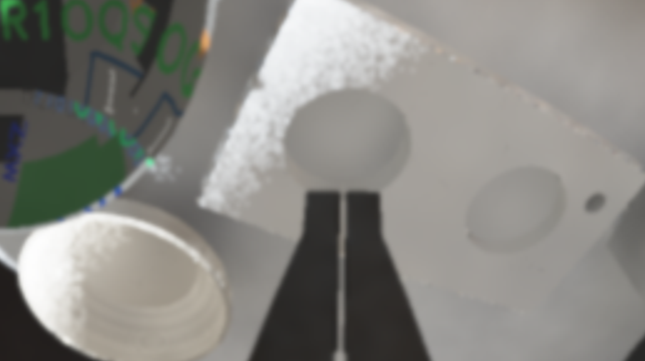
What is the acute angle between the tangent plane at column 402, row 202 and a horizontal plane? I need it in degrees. 0°.
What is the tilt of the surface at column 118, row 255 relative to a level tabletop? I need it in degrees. 0°.
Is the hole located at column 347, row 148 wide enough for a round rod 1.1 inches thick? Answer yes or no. Yes.
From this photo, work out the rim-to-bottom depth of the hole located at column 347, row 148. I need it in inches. 0.5 inches.
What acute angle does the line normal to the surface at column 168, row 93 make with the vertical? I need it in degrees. 61°.
